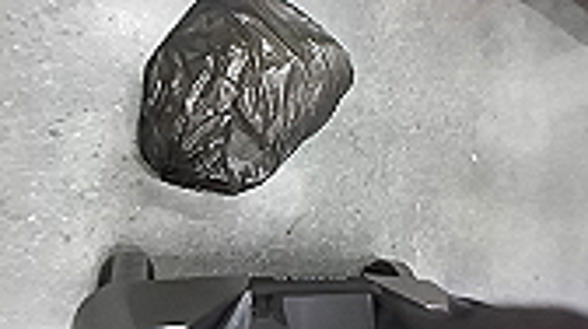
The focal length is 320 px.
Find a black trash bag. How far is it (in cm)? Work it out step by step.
Location: (250, 71)
Endpoints: (168, 39), (296, 149)
Size in pixels = √((296 - 168)² + (149 - 39)²) = 169 px
Physical size ≈ 25.9 cm
Distance from the camera = focal length × physical size / size in pixels = 320 × 25.9 / 169 = 49.0 cm
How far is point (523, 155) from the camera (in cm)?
119.5
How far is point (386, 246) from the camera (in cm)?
89.0
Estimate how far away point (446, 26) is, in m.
1.002
